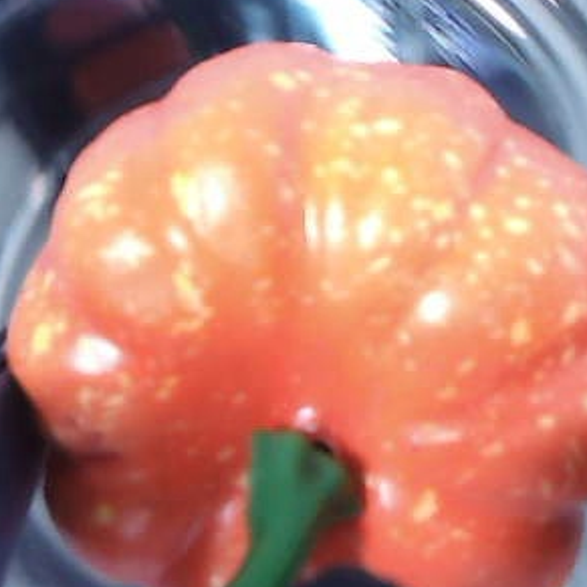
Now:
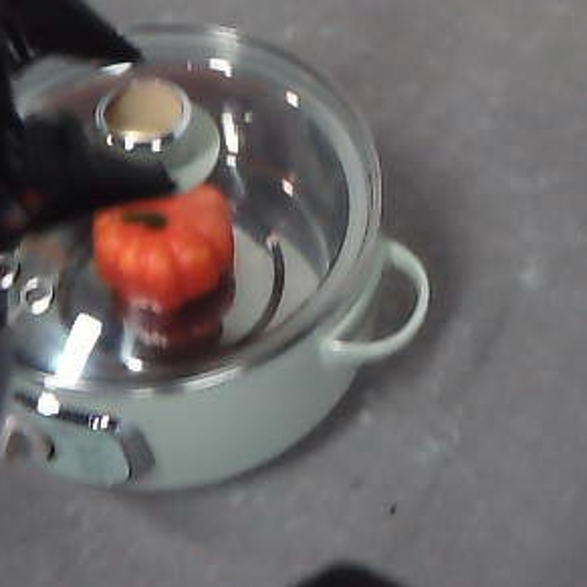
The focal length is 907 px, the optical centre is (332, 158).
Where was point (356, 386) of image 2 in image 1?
hidden
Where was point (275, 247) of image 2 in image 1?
hidden
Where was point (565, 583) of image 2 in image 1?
out of view
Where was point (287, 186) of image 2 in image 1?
hidden
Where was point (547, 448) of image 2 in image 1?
out of view
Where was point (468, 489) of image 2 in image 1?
out of view
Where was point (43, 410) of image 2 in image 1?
out of view
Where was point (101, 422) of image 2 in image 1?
out of view
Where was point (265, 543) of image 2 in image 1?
out of view
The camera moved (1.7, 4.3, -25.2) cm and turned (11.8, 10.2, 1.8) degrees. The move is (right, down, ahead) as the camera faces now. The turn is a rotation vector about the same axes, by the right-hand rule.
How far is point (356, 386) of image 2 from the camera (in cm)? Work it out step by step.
Same point in image 1: hidden, so can't triangulate
Estimated depth ≈ 55.7 cm
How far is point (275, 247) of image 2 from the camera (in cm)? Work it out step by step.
Same point in image 1: hidden, so can't triangulate
Estimated depth ≈ 58.0 cm
